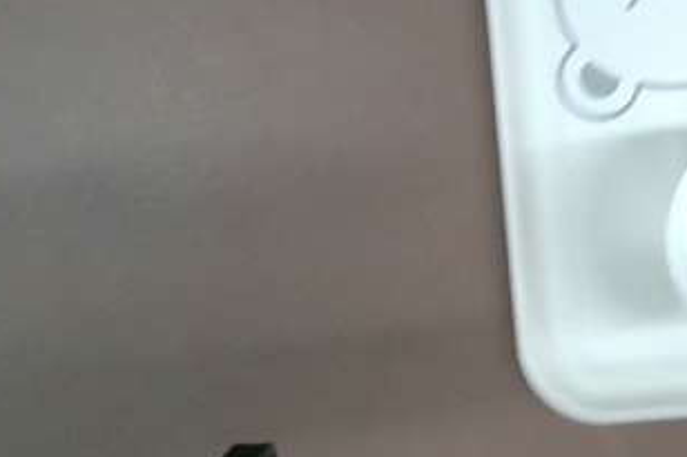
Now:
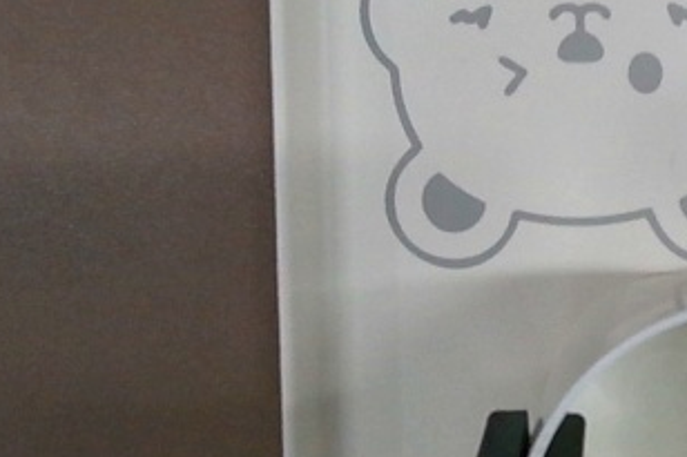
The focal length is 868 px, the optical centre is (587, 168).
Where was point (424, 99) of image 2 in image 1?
[578, 15]
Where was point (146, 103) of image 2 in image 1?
[403, 30]
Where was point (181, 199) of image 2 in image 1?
[429, 89]
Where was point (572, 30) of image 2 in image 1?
out of view
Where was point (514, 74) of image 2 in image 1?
out of view
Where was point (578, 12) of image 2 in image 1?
out of view
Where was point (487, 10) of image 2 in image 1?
out of view
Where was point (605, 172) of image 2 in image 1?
out of view
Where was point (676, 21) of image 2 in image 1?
out of view
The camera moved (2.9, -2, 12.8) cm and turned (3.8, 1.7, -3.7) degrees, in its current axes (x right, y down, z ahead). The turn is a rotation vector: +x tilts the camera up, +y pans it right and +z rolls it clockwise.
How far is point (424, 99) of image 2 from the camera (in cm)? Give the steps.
Same point in image 1: (578, 15)
Lens distortion: small
Without the rotation = (578, 15) rotated by (-3.8, -1.7, 3.7) degrees = (560, 73)
Parallax in x = 560 - 424 = 136 px
Pixels from centre = 560 - 587 = -27 px
Depth = (focal length · move right - pixels from centre · move ahead) / parallax = (868 · 2.9 - (-27) · 12.8) / 136 = (2517.2 - (-345.6)) / 136 = 2862.8 / 136 = 21.1 cm
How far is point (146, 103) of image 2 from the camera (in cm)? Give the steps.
Same point in image 1: (403, 30)
Lens distortion: small
Without the rotation = (403, 30) rotated by (-3.8, -1.7, 3.7) degrees = (385, 75)
Parallax in x = 385 - 146 = 239 px
Pixels from centre = 385 - 587 = -202 px
Depth = (focal length · move right - pixels from centre · move ahead) / parallax = (868 · 2.9 - (-202) · 12.8) / 239 = (2517.2 - (-2585.6)) / 239 = 5102.8 / 239 = 21.4 cm
